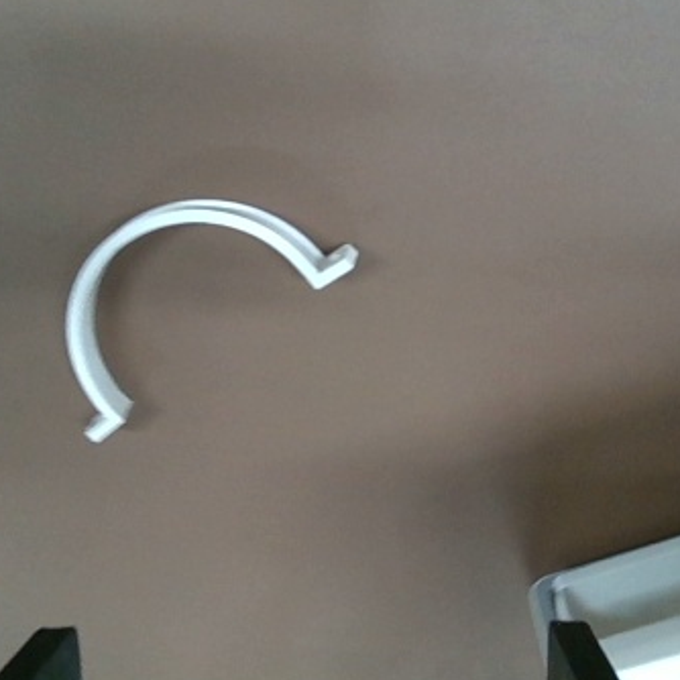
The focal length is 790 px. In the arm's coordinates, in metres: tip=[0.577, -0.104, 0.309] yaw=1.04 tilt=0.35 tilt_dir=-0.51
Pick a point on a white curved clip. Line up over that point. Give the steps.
White curved clip: pixel (318, 269)
Spot straight below the gripper: (344, 216)
Error right in the image ≈ -0.014 m
Error up in the image ≈ -0.025 m
Image right, in the arm's axes = (cos(yaw), sin(yaw)) = (cos(1.04), sin(1.04)) = (0.506, 0.862)
Image up, in the arm's axes = (-sin(yaw), cos(yaw)) = (-0.862, 0.506)
Move = error right · image right + error up · image up = -0.014 · (0.506, 0.862) + (-0.025) · (-0.862, 0.506) = (0.014, -0.025) m
Goal = tip + move = (0.577, -0.104) + (0.014, -0.025) = (0.591, -0.129) m
Distance to move = √(0.014² + (-0.025)²) = 0.029 m
Lined up to begin with (within 0.02 m)? 0.029 ≥ 0.02, so no
